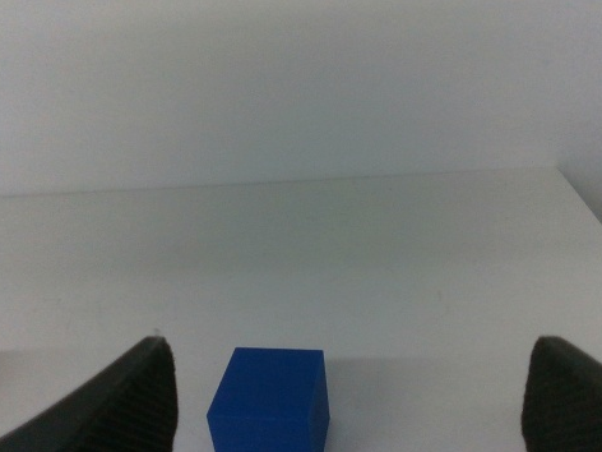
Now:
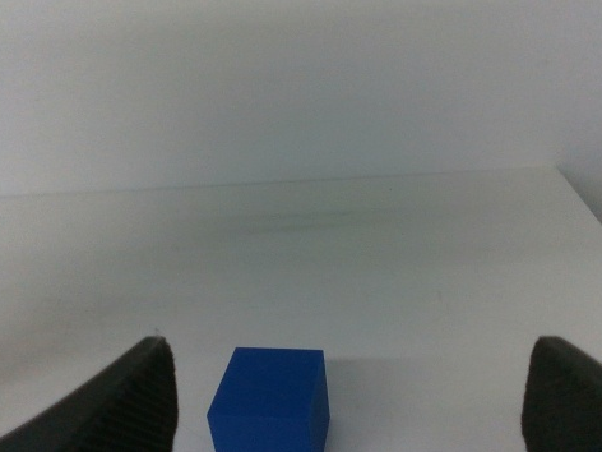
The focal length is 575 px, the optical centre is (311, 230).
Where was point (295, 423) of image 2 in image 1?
[295, 423]
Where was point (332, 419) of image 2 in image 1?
[332, 419]
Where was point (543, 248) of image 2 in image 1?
[544, 247]
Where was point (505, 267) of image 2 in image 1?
[505, 267]
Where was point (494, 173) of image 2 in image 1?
[494, 172]
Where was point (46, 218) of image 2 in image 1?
[45, 218]
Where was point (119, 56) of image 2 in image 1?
[118, 56]
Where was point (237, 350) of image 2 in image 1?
[237, 350]
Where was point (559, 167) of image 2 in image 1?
[559, 167]
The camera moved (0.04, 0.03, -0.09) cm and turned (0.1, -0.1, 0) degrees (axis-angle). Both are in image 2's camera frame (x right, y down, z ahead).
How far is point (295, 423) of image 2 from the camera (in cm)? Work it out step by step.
Same point in image 1: (295, 423)
Lens distortion: small
Without the rotation = (295, 423) rotated by (-0.1, 0.1, 0) degrees = (296, 424)
Disparity in x = 296 - 295 = 1 px, too small to triangulate
Estimated depth ≈ 27.3 cm
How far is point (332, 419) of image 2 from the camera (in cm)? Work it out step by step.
Same point in image 1: (332, 419)
Lens distortion: small
Without the rotation = (332, 419) rotated by (-0.1, 0.1, 0) degrees = (333, 420)
Disparity in x = 333 - 332 = 1 px, too small to triangulate
Estimated depth ≈ 33.1 cm
